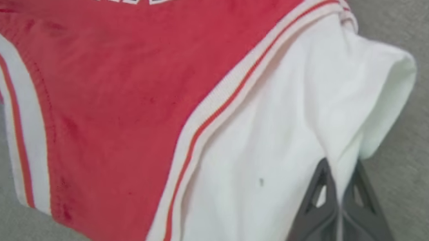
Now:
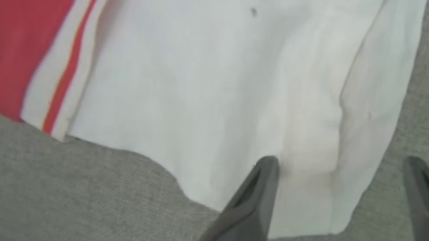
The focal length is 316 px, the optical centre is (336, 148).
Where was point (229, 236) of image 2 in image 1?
on the gripper
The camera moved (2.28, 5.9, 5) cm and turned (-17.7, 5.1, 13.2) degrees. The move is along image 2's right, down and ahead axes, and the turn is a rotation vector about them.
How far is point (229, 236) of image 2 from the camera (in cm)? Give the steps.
In image 1: it moves with the camera, so can't triangulate
Estimated depth ≈ 7.7 cm
